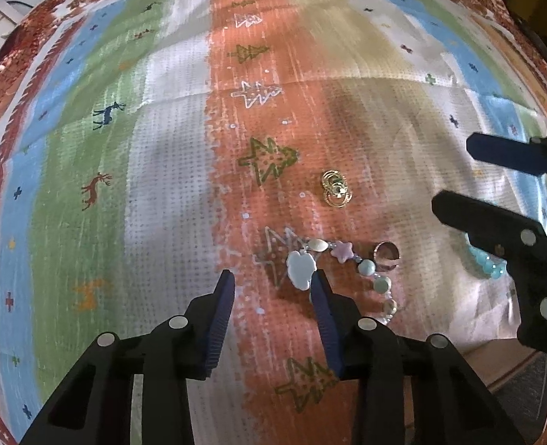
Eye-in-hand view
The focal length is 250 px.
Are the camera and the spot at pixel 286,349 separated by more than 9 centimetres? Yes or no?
yes
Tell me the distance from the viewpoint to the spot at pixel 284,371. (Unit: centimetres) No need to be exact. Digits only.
13
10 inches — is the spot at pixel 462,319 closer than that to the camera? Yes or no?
yes
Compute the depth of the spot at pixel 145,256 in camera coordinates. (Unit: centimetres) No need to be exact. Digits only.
14
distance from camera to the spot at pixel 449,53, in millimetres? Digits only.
224
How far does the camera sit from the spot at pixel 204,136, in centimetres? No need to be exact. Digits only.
17
